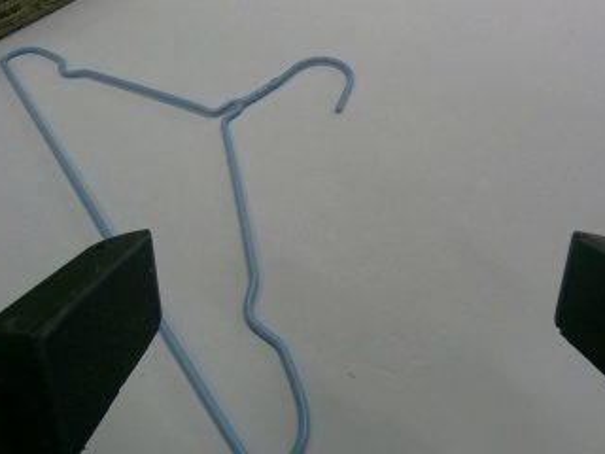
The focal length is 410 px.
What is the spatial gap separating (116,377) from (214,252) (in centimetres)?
15.6

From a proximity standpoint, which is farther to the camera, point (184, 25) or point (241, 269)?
point (184, 25)

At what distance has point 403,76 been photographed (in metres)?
0.293

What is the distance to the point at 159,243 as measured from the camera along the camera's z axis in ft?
0.780

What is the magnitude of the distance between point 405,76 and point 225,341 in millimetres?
219

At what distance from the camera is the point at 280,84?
0.991 feet

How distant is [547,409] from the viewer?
169 mm

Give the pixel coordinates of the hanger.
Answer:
(229,108)

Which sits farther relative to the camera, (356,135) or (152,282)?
(356,135)

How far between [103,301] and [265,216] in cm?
17.0

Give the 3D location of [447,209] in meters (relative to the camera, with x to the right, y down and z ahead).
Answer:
(0.082, -0.010, 0.229)

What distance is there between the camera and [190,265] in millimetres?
227

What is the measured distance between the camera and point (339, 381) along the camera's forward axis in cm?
18.6

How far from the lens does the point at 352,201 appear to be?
0.239 metres

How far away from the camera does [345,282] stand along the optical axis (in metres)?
0.211

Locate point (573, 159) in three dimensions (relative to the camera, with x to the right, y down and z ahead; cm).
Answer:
(16.1, -4.0, 23.7)

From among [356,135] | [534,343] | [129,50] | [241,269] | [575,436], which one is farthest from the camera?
[129,50]

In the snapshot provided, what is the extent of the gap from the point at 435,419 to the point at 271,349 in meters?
0.079
